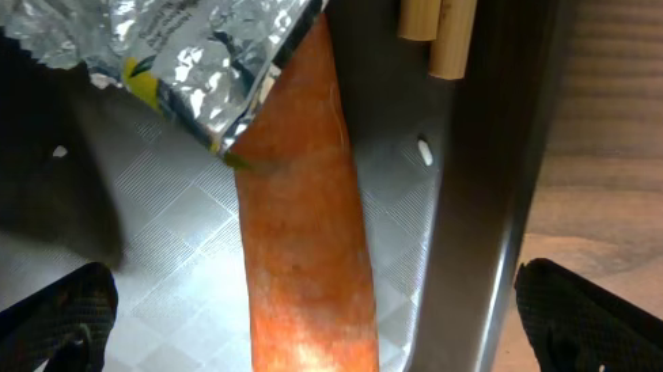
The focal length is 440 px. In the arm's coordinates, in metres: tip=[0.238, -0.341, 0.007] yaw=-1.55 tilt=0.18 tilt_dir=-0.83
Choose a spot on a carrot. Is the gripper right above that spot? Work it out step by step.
Carrot: at (303, 227)
Where the gripper would land: (312, 284)
Offset right in the picture ≈ -0.004 m
Offset up in the picture ≈ 0.021 m
Picture right, in the arm's axes = (cos(yaw), sin(yaw)) = (cos(-1.55), sin(-1.55)) = (0.021, -1.000)
Picture up, in the arm's axes = (-sin(yaw), cos(yaw)) = (1.000, 0.021)
Move = offset right × picture right + offset up × picture up = -0.004 × (0.021, -1.000) + 0.021 × (1.000, 0.021) = (0.021, 0.004) m
Goal = tip + move = (0.238, -0.341) + (0.021, 0.004) = (0.259, -0.337) m
Distance to move = √(0.021² + 0.004²) = 0.021 m
Lined up (within 0.02 m)? 0.021 ≥ 0.02, so no
